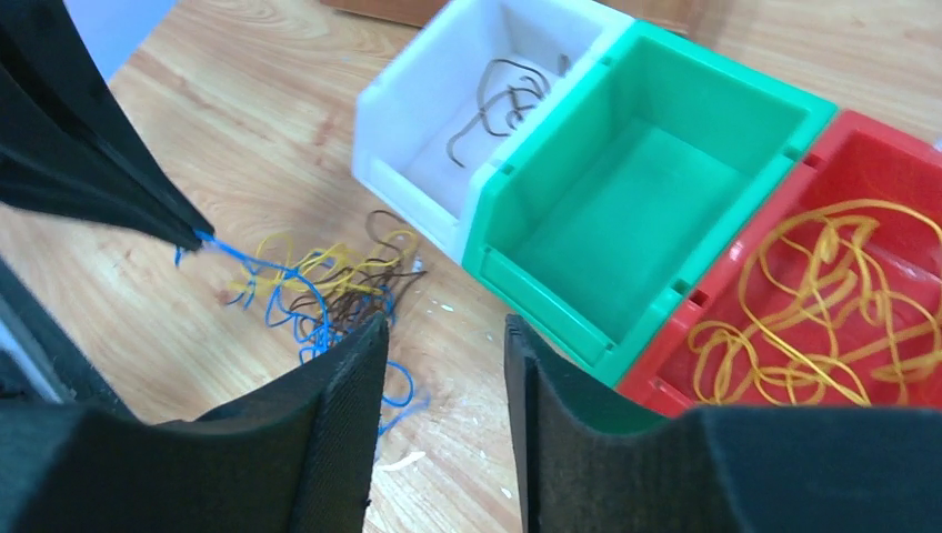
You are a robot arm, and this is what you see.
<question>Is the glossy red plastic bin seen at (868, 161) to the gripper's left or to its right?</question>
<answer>Right</answer>
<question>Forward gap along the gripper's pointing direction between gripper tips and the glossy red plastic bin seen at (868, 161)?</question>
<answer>4.3 inches</answer>
